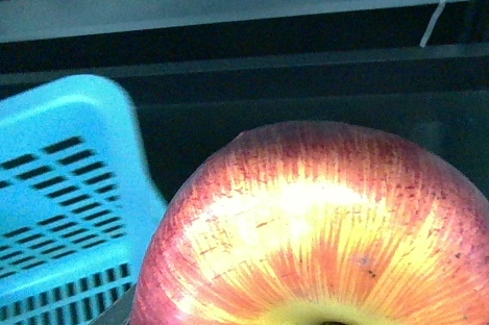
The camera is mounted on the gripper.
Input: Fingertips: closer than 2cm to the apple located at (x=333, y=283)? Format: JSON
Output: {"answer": false}
